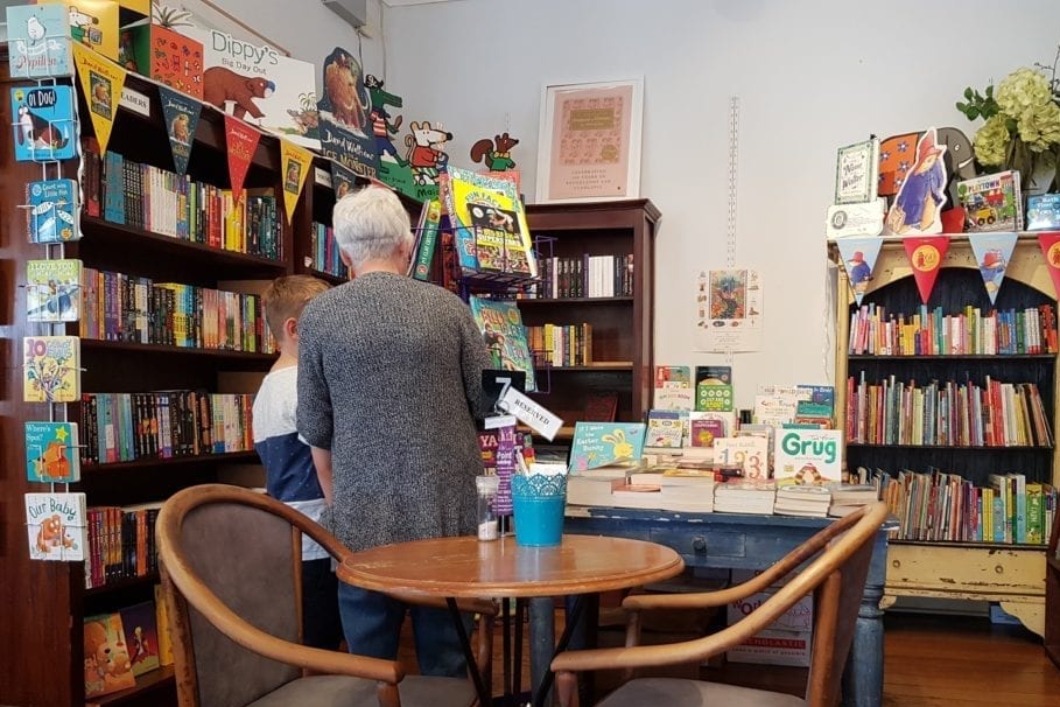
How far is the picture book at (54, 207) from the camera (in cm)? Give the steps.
Edge pixels: (53, 178), (53, 244)
Actual size ≈ 18.5 cm
Size in pixels = 244 − 178 = 66 px
Focal length ≈ 880 px
Distance = focal length × actual size ÷ size in pixels = 880 × 18.5 ÷ 66 = 246.7 cm
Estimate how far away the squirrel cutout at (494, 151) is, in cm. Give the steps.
Edge pixels: (471, 146), (516, 145)
Actual size ≈ 24.1 cm
Size in pixels = √((516 − 471)² + (146 − 145)²) = 45 px
Distance = focal length × actual size ÷ size in pixels = 880 × 24.1 ÷ 45 = 471.3 cm
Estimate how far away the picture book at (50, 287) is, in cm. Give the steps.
Edge pixels: (53, 258), (53, 323)
Actual size ≈ 18.4 cm
Size in pixels = 323 − 258 = 65 px
Distance = focal length × actual size ÷ size in pixels = 880 × 18.4 ÷ 65 = 249.1 cm
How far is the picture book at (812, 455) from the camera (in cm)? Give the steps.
Edge pixels: (773, 455), (843, 455)
Actual size ≈ 20.1 cm
Size in pixels = 843 − 773 = 70 px
Distance = focal length × actual size ÷ size in pixels = 880 × 20.1 ÷ 70 = 252.7 cm
